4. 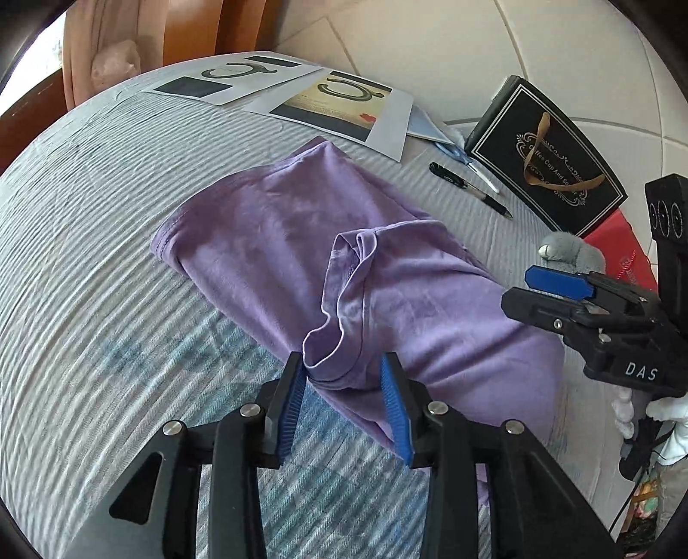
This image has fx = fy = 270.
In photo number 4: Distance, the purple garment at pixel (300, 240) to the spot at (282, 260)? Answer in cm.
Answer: 2.0cm
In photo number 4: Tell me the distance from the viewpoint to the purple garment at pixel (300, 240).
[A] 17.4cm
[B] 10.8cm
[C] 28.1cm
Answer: A
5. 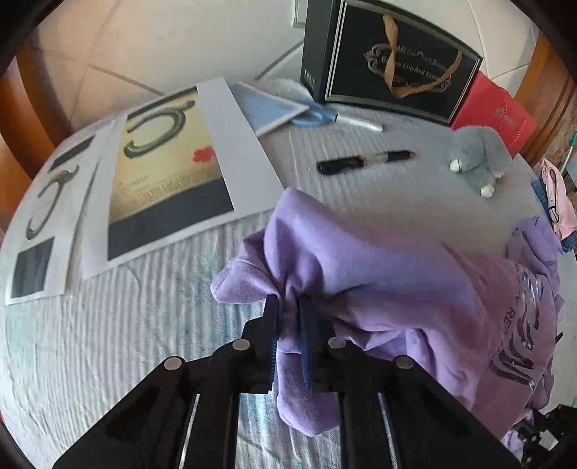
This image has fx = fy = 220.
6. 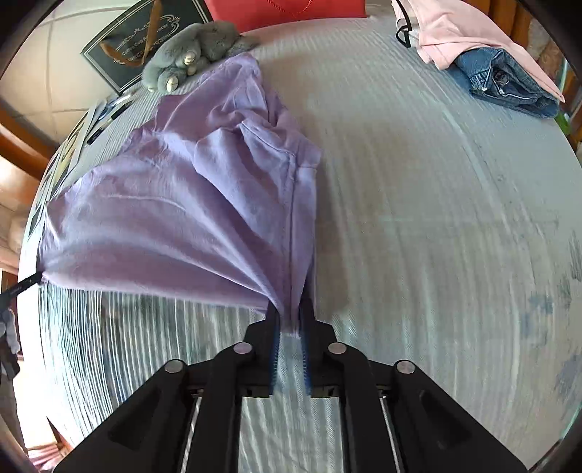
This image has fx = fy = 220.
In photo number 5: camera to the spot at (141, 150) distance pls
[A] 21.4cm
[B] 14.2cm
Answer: A
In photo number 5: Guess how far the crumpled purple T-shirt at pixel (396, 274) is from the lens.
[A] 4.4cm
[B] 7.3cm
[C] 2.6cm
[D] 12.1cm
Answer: D
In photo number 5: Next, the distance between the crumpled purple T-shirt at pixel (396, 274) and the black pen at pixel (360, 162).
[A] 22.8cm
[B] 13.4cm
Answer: B
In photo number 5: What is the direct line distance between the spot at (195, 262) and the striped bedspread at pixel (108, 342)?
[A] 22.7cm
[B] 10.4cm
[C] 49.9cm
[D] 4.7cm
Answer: B
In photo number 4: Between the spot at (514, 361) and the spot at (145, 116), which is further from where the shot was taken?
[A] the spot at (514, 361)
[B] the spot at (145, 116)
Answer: B
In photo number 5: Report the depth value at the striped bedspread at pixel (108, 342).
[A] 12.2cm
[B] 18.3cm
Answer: A
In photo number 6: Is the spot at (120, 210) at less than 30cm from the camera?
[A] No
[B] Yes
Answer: B
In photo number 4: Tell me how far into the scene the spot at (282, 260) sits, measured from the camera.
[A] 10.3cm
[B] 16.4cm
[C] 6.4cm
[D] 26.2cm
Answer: B
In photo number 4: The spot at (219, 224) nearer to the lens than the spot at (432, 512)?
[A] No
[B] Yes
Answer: A
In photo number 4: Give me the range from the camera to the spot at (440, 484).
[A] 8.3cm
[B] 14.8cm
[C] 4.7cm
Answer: C
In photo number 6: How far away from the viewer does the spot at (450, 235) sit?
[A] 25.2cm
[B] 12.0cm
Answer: B
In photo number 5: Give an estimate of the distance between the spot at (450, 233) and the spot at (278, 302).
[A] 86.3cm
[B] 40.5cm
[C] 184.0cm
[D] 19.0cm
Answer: D
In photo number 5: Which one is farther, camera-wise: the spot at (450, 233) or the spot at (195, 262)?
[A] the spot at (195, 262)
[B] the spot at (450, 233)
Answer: B
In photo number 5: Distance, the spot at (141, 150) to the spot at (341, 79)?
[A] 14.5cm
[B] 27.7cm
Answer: B
